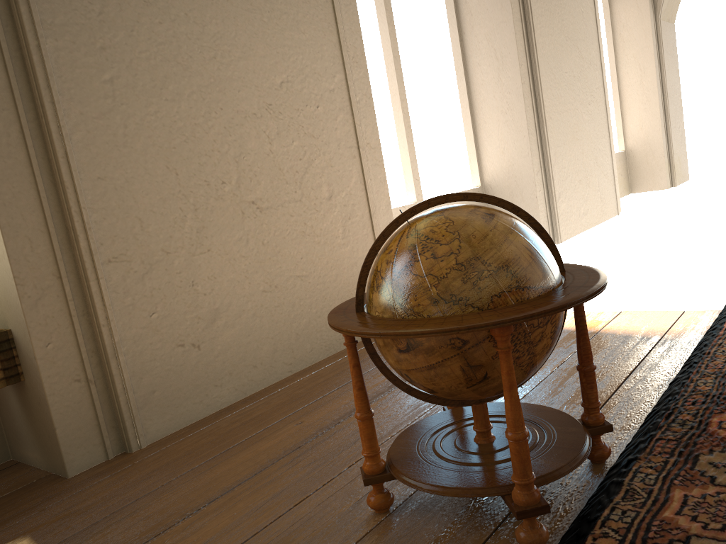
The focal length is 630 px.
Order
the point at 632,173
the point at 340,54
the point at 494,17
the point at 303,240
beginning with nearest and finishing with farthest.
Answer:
the point at 303,240
the point at 340,54
the point at 494,17
the point at 632,173

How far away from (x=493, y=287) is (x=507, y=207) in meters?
0.56

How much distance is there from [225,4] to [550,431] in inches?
167

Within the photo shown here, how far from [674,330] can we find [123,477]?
4159 mm

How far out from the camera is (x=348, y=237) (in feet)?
20.6

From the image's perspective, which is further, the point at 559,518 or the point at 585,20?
the point at 585,20

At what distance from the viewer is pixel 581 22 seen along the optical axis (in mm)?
11439

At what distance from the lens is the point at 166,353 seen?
465 centimetres

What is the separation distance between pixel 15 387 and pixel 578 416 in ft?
12.3

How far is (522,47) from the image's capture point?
973 cm

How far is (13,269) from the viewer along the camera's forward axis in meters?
3.94

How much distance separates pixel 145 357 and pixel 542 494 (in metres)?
2.92

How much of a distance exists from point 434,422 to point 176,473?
1699 millimetres

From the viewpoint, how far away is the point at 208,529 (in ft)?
10.4

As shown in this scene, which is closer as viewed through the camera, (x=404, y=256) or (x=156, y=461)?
(x=404, y=256)

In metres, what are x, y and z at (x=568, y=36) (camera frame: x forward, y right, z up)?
(10.94, 3.57, 4.32)

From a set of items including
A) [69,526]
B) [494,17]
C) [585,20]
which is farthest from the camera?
[585,20]

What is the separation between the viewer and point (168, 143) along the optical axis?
473cm

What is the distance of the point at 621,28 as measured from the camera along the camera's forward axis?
1578 cm

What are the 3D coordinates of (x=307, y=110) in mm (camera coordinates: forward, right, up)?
(5886, -521, 1628)

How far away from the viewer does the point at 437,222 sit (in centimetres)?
270

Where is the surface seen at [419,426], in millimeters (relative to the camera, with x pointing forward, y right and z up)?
(3355, 301, -760)

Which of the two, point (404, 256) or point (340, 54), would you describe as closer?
point (404, 256)
